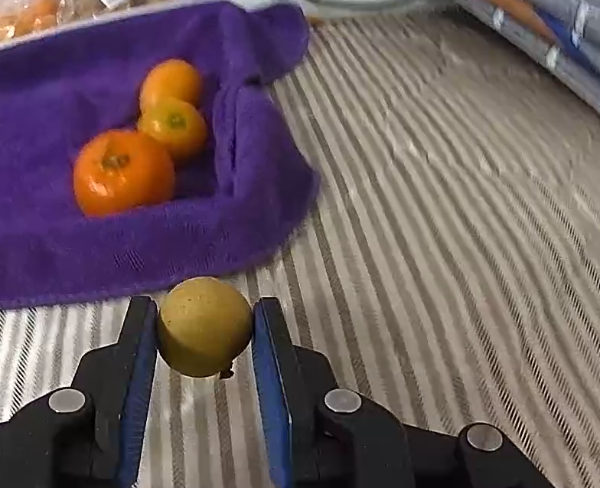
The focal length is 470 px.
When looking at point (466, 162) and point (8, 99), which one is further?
point (8, 99)

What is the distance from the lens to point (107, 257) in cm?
16.6

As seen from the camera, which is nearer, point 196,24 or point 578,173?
point 578,173

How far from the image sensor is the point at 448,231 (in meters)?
0.197

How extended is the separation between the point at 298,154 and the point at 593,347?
153 millimetres

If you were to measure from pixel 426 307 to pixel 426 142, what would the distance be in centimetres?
9.9

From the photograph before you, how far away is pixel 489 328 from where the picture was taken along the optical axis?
0.166 metres

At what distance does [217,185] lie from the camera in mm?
204

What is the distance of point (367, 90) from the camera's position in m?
0.270

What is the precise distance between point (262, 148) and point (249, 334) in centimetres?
9.1

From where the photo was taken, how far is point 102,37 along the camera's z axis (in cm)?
29.0

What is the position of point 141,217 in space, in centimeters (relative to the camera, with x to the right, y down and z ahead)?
(-5.6, -0.9, 16.0)

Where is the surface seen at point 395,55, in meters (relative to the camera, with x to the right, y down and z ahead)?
(0.069, -0.124, 0.299)

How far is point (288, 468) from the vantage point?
74mm

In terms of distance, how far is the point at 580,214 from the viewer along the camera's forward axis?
19.8 cm

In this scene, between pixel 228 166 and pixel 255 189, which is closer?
pixel 255 189

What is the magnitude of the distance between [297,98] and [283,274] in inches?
5.01

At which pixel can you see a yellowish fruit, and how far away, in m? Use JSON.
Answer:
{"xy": [204, 325], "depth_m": 0.109}
